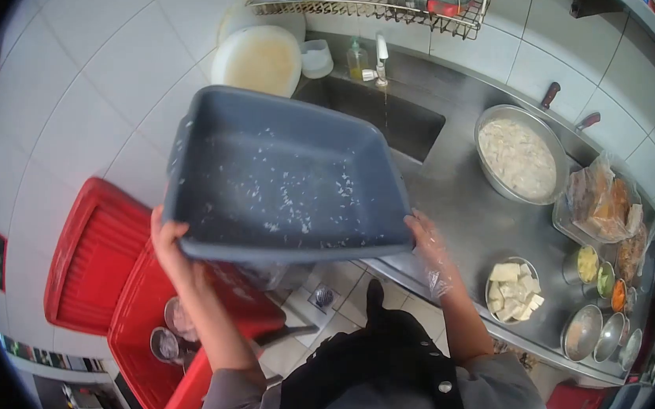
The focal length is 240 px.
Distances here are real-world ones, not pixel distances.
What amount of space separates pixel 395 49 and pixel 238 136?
689mm

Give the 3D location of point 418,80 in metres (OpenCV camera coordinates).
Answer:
(0.340, -0.466, 0.778)

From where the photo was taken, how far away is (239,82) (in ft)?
2.265

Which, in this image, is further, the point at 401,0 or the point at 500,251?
the point at 500,251

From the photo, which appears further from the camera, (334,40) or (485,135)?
(334,40)

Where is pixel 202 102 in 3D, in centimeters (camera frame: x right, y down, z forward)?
(-28.1, -22.1, 45.1)

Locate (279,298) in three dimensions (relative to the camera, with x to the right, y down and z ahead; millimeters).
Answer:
(-297, 577, 1392)

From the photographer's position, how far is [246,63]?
67.2cm

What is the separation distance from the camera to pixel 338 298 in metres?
1.404

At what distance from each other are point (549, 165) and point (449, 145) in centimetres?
37.4

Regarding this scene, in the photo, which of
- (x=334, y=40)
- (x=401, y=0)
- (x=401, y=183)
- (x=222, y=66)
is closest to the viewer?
(x=401, y=0)

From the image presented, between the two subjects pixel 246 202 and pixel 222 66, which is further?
pixel 222 66

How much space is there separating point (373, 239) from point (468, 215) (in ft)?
0.963

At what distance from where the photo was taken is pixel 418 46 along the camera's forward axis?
69.8 centimetres

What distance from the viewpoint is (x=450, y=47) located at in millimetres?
632

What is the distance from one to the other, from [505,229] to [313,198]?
1.930 feet

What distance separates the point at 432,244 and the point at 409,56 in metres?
0.734

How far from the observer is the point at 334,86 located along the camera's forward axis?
3.608 feet

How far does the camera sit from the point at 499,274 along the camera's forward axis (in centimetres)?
46.7

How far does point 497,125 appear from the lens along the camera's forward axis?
61.3cm

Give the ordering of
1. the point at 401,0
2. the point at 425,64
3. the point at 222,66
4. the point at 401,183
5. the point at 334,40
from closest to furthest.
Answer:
1. the point at 401,0
2. the point at 401,183
3. the point at 222,66
4. the point at 425,64
5. the point at 334,40

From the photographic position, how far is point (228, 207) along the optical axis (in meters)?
0.486

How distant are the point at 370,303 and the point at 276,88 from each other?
3.825ft
